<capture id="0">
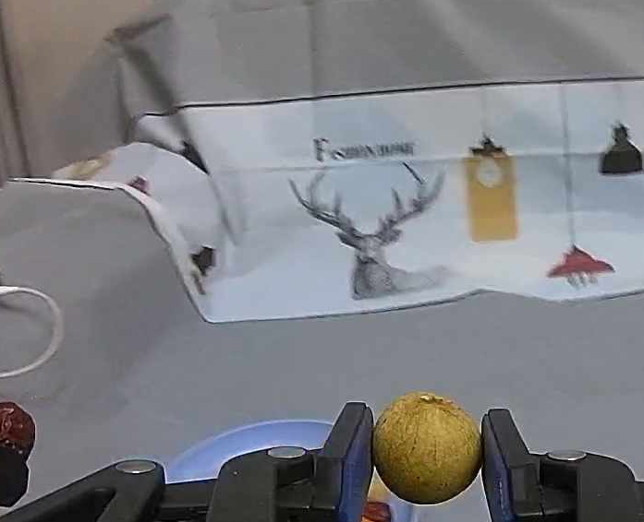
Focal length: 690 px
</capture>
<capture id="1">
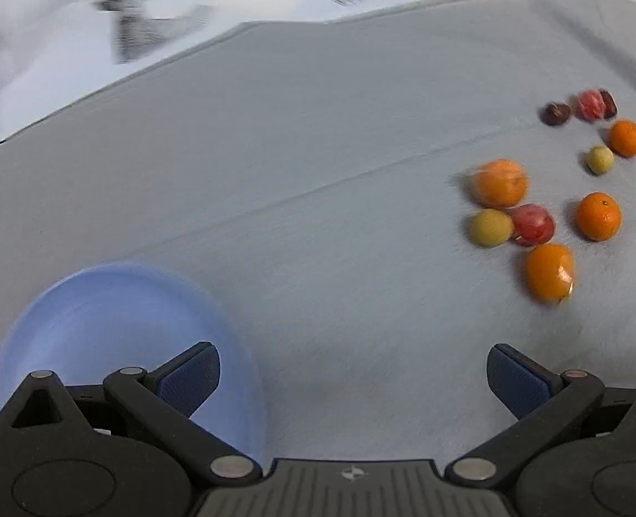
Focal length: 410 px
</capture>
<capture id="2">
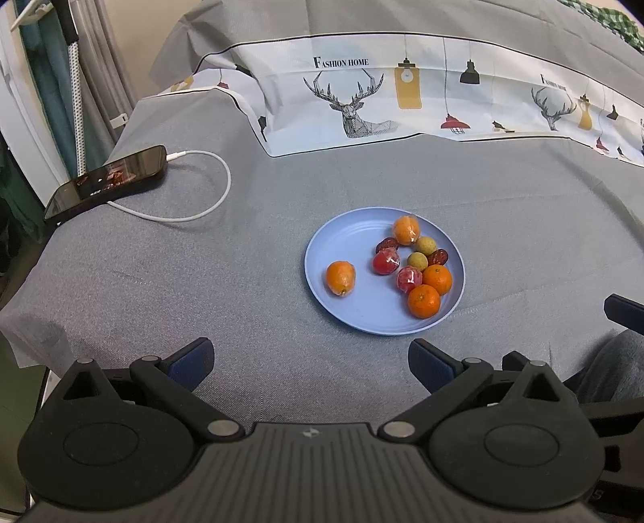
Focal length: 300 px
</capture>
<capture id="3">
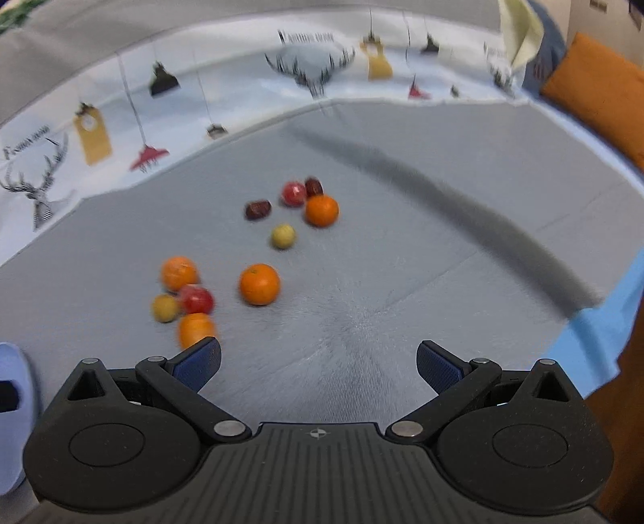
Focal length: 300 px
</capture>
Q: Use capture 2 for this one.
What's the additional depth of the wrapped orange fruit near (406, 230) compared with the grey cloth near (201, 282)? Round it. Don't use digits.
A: Eleven centimetres.
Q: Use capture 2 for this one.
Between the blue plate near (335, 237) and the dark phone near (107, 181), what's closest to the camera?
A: The dark phone.
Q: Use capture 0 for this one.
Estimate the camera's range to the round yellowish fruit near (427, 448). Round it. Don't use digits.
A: Twelve centimetres.
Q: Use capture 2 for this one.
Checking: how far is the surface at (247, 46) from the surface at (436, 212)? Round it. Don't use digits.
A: Fifty-two centimetres.
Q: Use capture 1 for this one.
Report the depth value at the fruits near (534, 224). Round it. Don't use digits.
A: Twenty-five centimetres.
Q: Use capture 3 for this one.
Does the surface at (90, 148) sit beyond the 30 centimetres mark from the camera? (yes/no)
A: Yes.
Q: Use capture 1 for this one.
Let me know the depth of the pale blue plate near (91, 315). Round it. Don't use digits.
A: Twenty-four centimetres.
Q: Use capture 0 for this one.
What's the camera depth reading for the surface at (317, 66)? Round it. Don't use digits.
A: Eighty-five centimetres.
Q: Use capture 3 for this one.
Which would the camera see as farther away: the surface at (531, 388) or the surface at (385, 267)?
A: The surface at (385, 267).
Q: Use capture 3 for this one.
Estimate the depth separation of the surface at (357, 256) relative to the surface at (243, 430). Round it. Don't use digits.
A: Twenty-four centimetres.
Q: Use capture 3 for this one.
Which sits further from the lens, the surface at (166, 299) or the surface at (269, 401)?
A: The surface at (166, 299).
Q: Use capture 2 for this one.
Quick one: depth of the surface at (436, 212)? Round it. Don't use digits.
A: Forty-three centimetres.
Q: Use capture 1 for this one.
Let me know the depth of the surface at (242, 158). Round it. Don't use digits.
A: Thirty-one centimetres.
